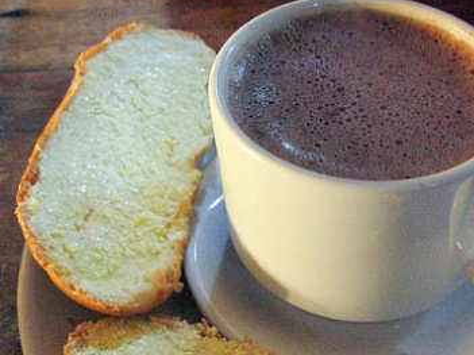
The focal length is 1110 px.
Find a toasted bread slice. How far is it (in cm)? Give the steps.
Location: (122, 170)
Opposite edges: (87, 305), (157, 30)
Span in pixels = √((157 - 87)² + (305 - 30)²) = 284 px
True span ≈ 9.8 cm
Distance from the camera = focal length × true span / span in pixels = 1110 × 9.8 / 284 = 38.3 cm
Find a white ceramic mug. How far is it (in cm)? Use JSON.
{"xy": [388, 216], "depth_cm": 31.8}
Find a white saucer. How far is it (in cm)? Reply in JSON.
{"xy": [369, 348], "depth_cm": 35.0}
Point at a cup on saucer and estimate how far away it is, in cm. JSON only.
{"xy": [380, 159], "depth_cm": 32.8}
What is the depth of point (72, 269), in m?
0.355
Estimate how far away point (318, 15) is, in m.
0.369
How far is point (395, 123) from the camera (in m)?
0.338
